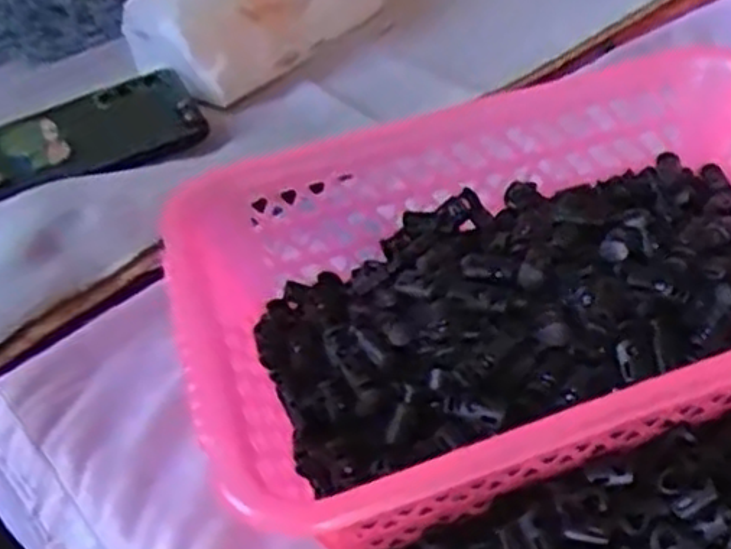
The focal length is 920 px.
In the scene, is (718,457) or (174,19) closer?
(718,457)

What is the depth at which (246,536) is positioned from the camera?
380mm

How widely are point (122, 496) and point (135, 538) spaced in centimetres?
2.4

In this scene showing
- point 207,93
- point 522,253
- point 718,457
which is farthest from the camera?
point 207,93

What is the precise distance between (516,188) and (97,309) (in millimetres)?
225

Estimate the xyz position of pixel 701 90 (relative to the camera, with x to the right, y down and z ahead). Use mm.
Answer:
(177, -97, 483)

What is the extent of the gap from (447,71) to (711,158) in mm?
244

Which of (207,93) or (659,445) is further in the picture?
(207,93)

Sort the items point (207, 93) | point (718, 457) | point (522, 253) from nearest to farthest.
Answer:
point (718, 457), point (522, 253), point (207, 93)

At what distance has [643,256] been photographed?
396mm

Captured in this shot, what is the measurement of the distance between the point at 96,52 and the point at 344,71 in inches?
6.86

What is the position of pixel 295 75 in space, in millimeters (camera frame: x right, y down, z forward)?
(-43, -130, 670)

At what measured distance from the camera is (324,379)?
38.4 cm

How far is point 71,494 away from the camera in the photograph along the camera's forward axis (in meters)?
0.429

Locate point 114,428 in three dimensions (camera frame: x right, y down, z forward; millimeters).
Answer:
(-114, 73, 449)

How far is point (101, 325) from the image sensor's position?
1.645 ft

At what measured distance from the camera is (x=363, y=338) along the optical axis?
1.276ft

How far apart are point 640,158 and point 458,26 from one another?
10.46 inches

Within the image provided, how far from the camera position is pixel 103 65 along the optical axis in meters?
0.680

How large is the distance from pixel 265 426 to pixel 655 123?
10.35 inches

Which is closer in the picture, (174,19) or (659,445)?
(659,445)

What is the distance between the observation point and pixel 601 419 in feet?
1.024

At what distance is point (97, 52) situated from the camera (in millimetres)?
706
